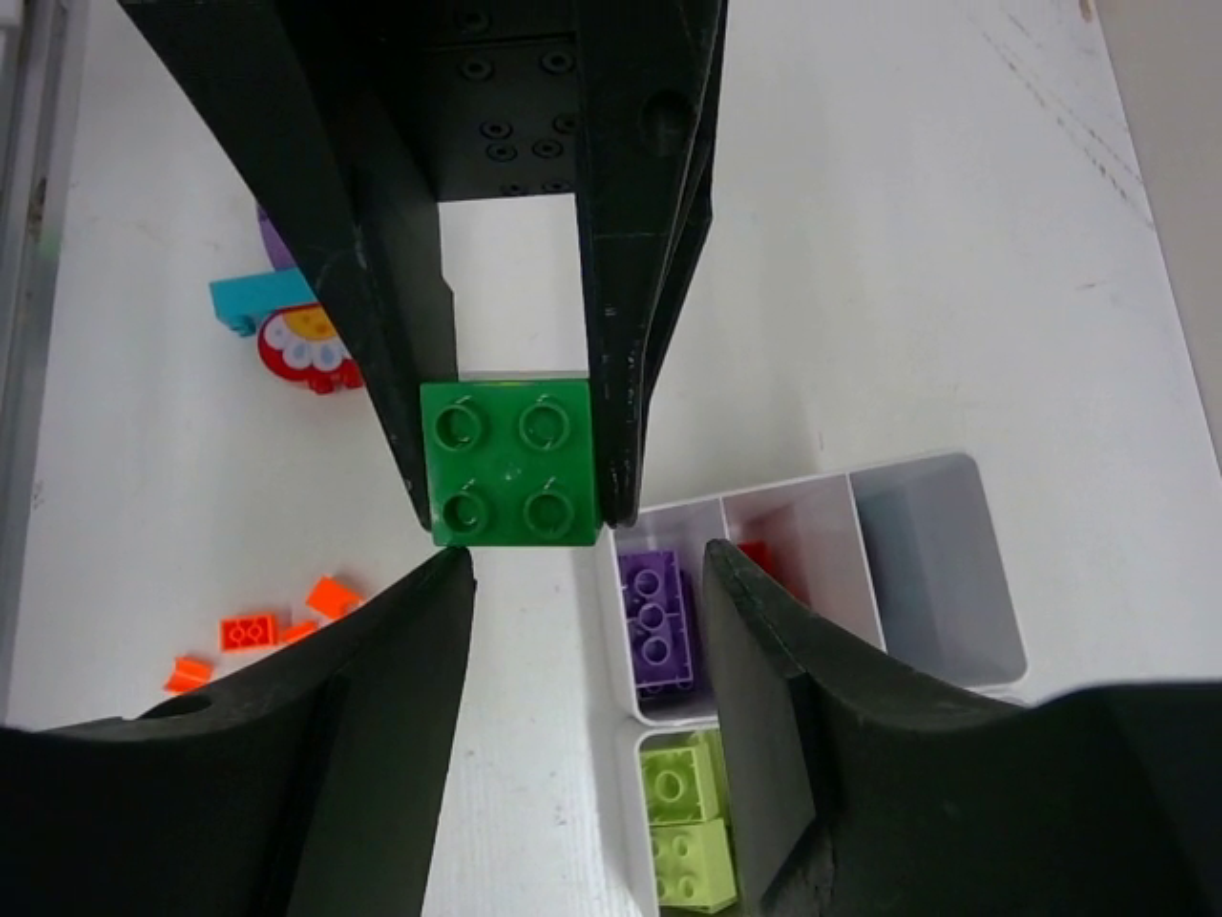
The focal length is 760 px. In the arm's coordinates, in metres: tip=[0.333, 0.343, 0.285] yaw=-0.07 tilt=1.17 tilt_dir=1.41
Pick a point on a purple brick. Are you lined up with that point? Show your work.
Purple brick: pixel (655, 587)
Going straight down, the gripper lands at: (514, 640)
Offset right in the picture: about 0.065 m
Offset up in the picture: about 0.023 m
Picture right, in the arm's axes = (cos(yaw), sin(yaw)) = (cos(-0.07), sin(-0.07)) = (0.998, -0.070)
Picture up, in the arm's axes = (-sin(yaw), cos(yaw)) = (0.070, 0.998)
Move = offset right * picture right + offset up * picture up = 0.065 * (0.998, -0.070) + 0.023 * (0.070, 0.998) = (0.066, 0.018) m
Goal = tip + move = (0.333, 0.343) + (0.066, 0.018) = (0.399, 0.361) m
Length of the move = sqrt(0.066^2 + 0.018^2) = 0.068 m
Lined up (within 0.02 m)? 0.068 >= 0.02, so no
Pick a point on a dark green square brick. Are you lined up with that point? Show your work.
Dark green square brick: pixel (506, 444)
Going straight down, the gripper lands at: (514, 640)
Offset right in the picture: about -0.017 m
Offset up in the picture: about 0.020 m
Picture right, in the arm's axes = (cos(yaw), sin(yaw)) = (cos(-0.07), sin(-0.07)) = (0.998, -0.070)
Picture up, in the arm's axes = (-sin(yaw), cos(yaw)) = (0.070, 0.998)
Move = offset right * picture right + offset up * picture up = -0.017 * (0.998, -0.070) + 0.020 * (0.070, 0.998) = (-0.016, 0.021) m
Goal = tip + move = (0.333, 0.343) + (-0.016, 0.021) = (0.317, 0.364) m
Length of the move = sqrt((-0.016)^2 + 0.021^2) = 0.026 m
Lined up (within 0.02 m)? 0.026 >= 0.02, so no
